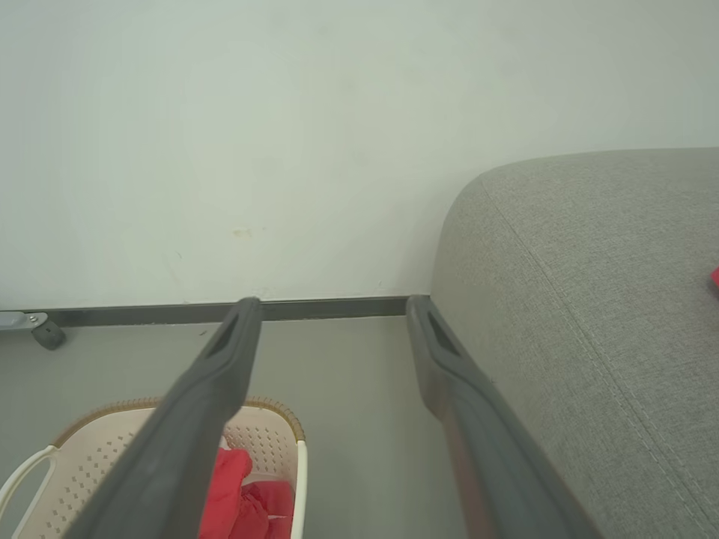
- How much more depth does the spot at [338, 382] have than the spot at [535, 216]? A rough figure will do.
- Approximately 10 inches.
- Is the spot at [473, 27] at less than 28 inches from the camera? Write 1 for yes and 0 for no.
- 1
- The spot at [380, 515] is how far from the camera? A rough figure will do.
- Approximately 17 inches.
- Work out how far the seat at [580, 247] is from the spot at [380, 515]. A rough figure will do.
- Approximately 15 inches.
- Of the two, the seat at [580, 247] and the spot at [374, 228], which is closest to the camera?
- The seat at [580, 247].
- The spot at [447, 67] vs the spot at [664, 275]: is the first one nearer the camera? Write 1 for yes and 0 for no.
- 0
